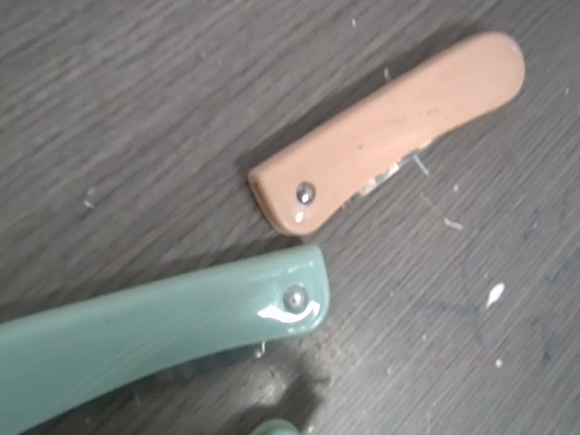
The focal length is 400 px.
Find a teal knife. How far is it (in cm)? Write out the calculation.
Location: (46, 362)
Opposite edges: (97, 297), (128, 383)
Span in pixels = √((128 - 97)² + (383 - 297)²) = 91 px
Physical span ≈ 2.0 cm
Distance from the camera = focal length · physical span / span in pixels = 400 · 2.0 / 91 = 8.8 cm
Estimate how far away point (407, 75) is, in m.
0.114
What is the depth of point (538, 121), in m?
0.144
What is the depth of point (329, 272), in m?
0.116
